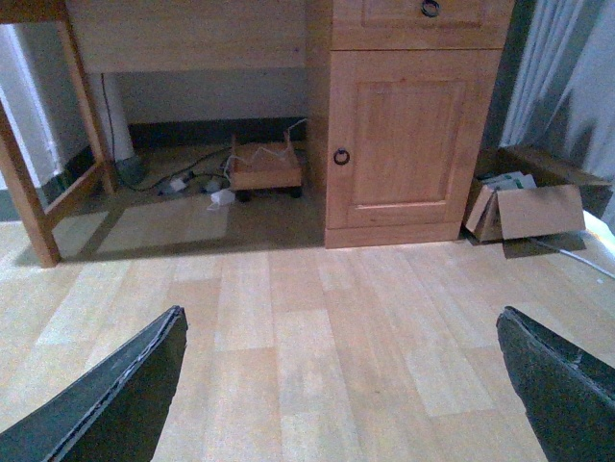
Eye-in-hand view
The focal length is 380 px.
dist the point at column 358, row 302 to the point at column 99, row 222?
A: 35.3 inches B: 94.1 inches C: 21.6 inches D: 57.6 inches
A
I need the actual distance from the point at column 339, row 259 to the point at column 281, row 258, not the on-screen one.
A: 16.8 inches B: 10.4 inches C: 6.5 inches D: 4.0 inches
C
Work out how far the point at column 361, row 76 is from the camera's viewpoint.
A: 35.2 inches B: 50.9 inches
A
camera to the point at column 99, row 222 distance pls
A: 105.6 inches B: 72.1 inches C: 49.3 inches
C
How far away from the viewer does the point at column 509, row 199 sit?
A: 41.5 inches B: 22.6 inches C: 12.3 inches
A
